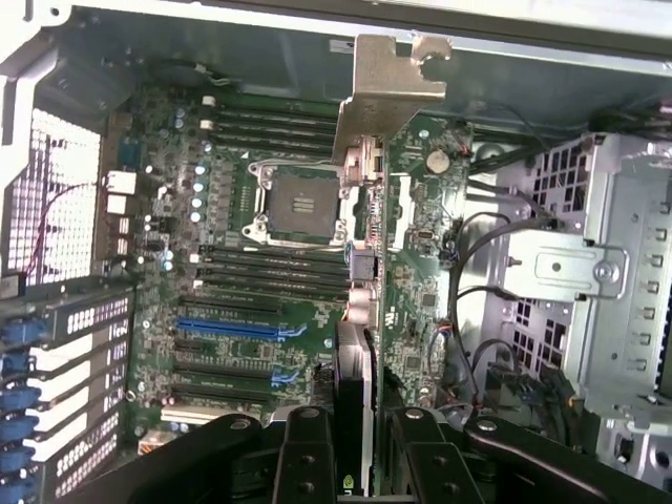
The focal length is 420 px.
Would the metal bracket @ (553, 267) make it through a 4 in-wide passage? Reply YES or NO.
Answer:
YES
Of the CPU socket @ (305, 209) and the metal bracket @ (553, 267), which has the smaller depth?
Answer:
metal bracket
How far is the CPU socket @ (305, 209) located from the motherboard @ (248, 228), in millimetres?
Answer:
53
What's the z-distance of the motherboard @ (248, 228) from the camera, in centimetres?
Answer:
36.8
